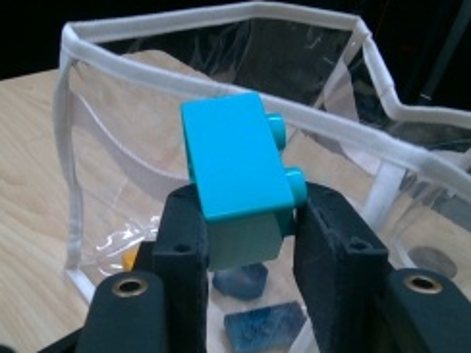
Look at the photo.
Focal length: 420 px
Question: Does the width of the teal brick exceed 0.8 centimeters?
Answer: Yes

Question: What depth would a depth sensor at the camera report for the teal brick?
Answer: About 9.3 centimeters from the camera.

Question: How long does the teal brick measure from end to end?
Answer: Maybe 4.4 centimeters.

